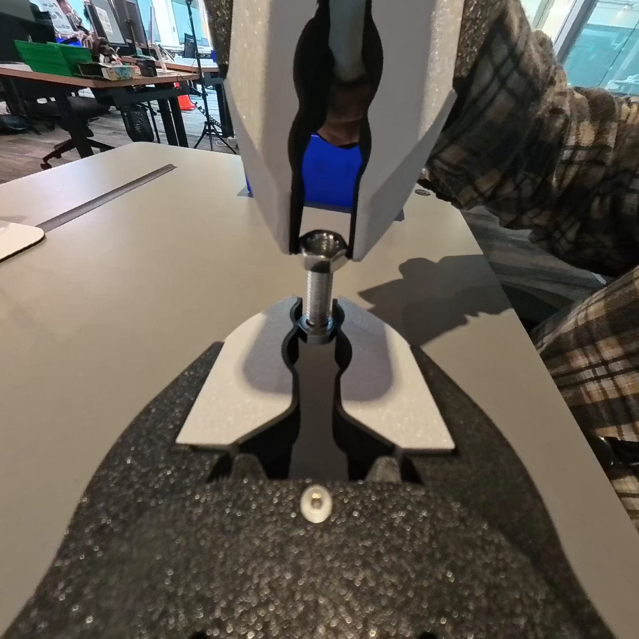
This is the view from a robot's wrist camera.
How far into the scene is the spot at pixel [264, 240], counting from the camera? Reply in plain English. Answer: The distance between the lens and the spot at pixel [264, 240] is 14.7 inches.
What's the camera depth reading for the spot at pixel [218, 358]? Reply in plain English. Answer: The spot at pixel [218, 358] appears at a camera distance of 3.4 inches.
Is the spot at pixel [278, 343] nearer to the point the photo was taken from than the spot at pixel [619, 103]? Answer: yes
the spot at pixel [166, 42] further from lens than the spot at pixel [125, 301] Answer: yes
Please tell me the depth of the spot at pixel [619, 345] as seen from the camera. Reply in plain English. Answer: The distance from the camera to the spot at pixel [619, 345] is 9.4 inches.
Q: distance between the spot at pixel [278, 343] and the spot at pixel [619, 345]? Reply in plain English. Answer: In the real scene, the spot at pixel [278, 343] and the spot at pixel [619, 345] are separated by 12.5 inches, point to point.
